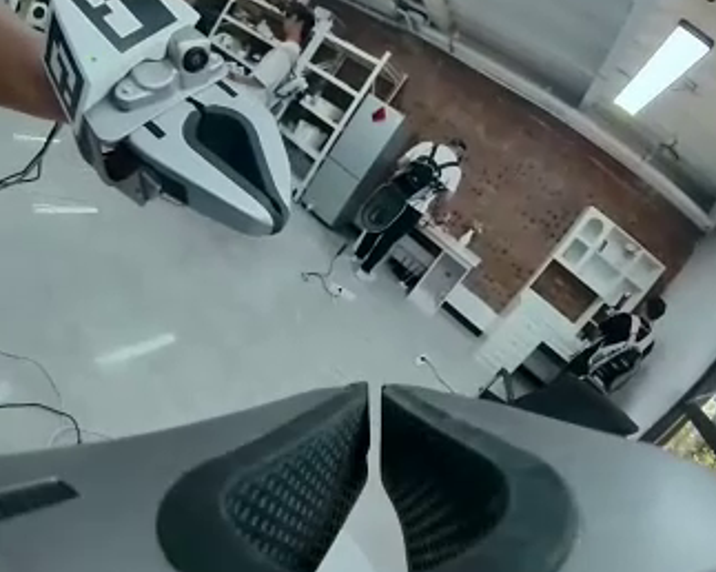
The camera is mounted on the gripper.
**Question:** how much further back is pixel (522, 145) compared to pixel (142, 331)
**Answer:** 2.12 m

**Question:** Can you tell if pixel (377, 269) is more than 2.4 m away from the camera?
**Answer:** yep

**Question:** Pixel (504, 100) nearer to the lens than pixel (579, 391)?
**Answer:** nope

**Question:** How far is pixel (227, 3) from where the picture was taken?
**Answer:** 4.83 m

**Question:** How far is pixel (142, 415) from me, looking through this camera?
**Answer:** 1.38 m

